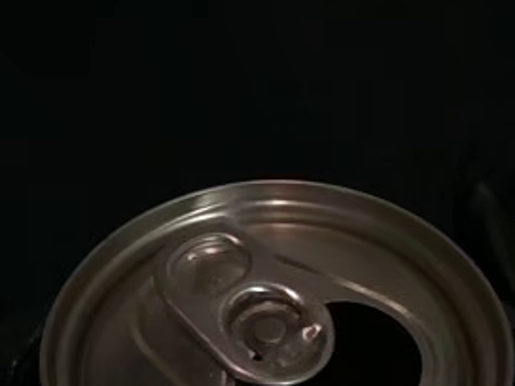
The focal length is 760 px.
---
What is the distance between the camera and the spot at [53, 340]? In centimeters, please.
7.8 centimeters
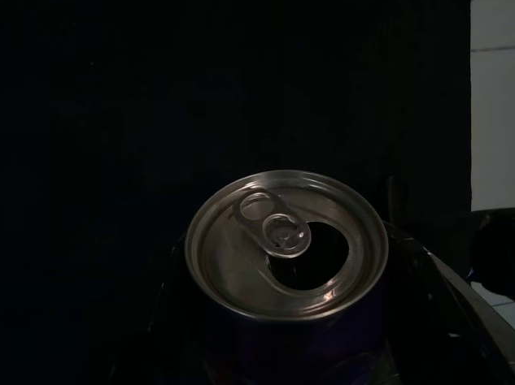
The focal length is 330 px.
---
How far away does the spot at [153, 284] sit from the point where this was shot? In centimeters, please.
7.1 centimeters
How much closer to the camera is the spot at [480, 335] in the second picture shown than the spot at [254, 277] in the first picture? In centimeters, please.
2.1 centimeters
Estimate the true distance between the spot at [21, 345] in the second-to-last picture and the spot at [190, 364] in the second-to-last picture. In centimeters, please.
1.9 centimeters
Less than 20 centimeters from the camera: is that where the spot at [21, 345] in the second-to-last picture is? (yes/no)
yes
